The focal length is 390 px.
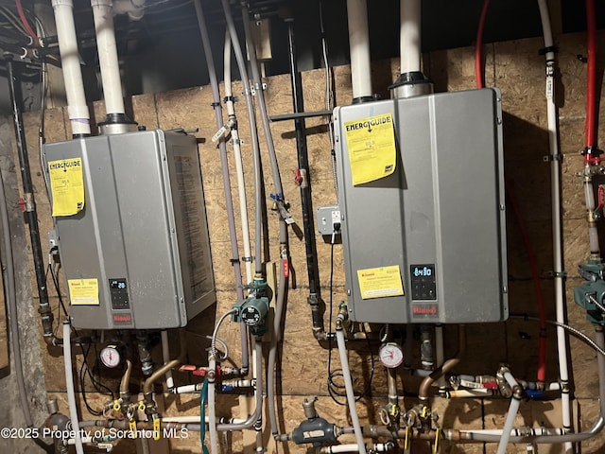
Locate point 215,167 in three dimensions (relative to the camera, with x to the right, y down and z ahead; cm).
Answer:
(-36, -24, 159)

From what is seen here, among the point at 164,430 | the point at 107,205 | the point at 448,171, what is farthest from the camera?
the point at 164,430

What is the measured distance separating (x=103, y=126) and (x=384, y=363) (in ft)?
4.35

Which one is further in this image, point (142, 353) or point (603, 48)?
point (142, 353)

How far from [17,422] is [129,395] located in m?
0.56

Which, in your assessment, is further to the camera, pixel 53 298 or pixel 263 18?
pixel 53 298

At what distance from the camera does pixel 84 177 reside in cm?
135

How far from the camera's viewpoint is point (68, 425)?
1.70 m

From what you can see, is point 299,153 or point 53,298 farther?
point 53,298

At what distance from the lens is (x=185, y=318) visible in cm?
139

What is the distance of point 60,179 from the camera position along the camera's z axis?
1.37 m

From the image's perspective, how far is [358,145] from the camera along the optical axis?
46.2 inches

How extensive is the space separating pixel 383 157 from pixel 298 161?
43cm

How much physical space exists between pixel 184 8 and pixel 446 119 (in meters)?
1.11

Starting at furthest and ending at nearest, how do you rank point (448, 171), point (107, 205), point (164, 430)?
point (164, 430), point (107, 205), point (448, 171)

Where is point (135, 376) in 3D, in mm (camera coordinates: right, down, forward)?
(-747, 671, 1731)

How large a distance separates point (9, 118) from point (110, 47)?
0.70m

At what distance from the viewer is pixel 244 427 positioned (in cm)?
154

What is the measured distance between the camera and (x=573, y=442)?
1411 mm

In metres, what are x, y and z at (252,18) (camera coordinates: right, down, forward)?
(-0.18, -0.78, 1.44)

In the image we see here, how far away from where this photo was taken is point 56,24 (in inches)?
60.5

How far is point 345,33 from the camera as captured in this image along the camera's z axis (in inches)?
59.4

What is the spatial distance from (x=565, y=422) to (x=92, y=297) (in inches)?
69.7
